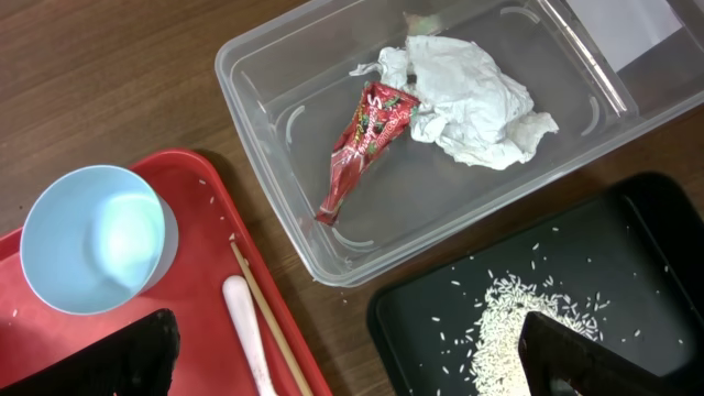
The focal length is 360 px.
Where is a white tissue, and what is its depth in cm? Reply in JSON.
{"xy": [477, 119], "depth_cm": 27.4}
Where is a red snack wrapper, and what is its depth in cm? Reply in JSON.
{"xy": [387, 106], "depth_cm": 31.6}
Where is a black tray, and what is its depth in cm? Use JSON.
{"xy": [629, 234], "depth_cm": 31.1}
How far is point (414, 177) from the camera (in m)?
0.328
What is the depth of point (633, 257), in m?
0.307
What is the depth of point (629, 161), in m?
0.323
